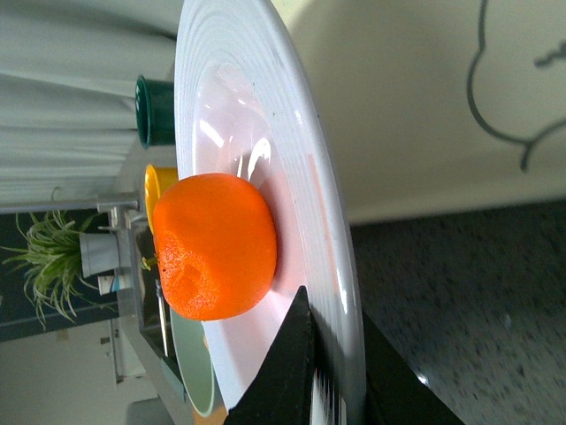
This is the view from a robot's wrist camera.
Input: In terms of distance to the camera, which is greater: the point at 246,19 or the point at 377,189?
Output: the point at 377,189
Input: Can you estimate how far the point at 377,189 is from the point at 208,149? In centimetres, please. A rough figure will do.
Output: 10 centimeters
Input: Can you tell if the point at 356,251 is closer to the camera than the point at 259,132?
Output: nope
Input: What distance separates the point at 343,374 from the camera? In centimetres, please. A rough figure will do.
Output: 7 centimeters
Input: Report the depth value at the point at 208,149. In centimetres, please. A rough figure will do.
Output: 21 centimeters
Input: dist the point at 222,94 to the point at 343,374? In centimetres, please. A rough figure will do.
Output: 14 centimeters
